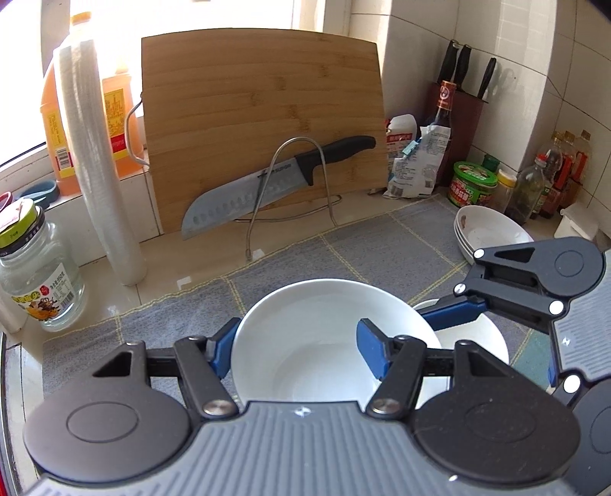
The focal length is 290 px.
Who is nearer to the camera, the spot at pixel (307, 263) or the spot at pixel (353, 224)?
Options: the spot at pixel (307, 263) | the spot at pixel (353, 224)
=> the spot at pixel (307, 263)
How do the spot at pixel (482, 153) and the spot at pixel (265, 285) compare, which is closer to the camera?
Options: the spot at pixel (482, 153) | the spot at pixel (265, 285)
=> the spot at pixel (265, 285)
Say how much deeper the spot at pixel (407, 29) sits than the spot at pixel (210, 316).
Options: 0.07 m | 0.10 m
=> 0.10 m
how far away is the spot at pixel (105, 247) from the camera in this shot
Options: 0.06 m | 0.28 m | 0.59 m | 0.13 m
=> 0.28 m
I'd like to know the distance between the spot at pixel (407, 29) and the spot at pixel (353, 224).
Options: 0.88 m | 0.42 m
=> 0.42 m
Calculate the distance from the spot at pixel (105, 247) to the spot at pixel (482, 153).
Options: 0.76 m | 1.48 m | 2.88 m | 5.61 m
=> 0.76 m
